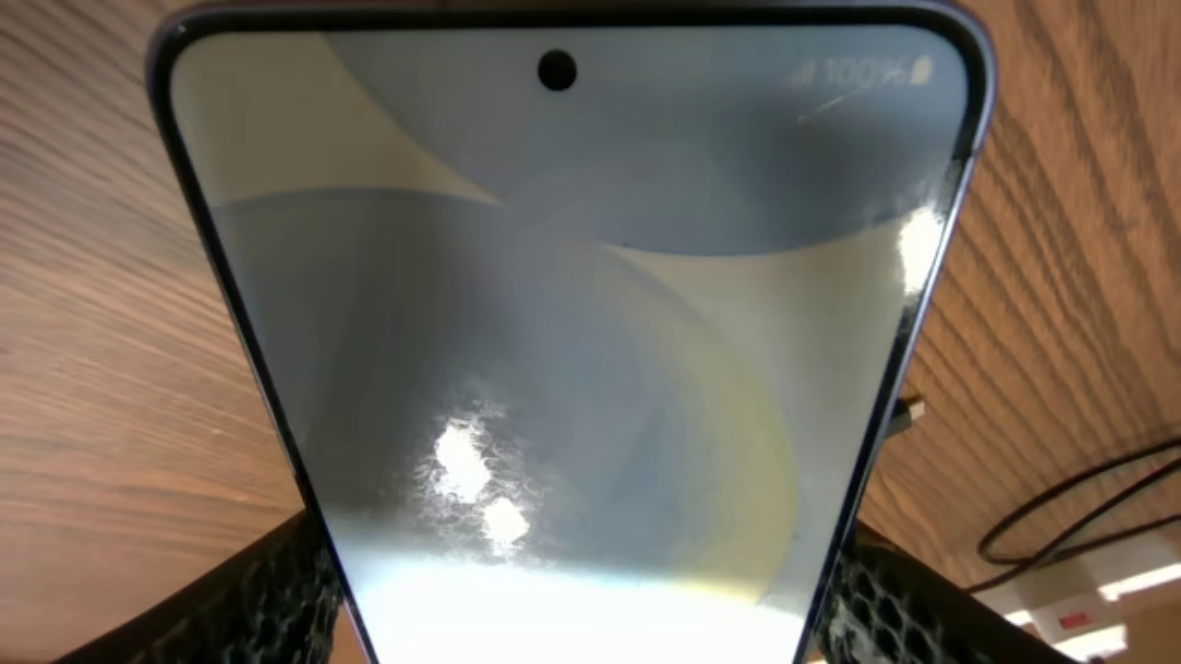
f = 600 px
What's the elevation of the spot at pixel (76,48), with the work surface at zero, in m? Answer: 0.000 meters
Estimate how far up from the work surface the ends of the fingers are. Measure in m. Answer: 0.072 meters
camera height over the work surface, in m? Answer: 0.109 meters
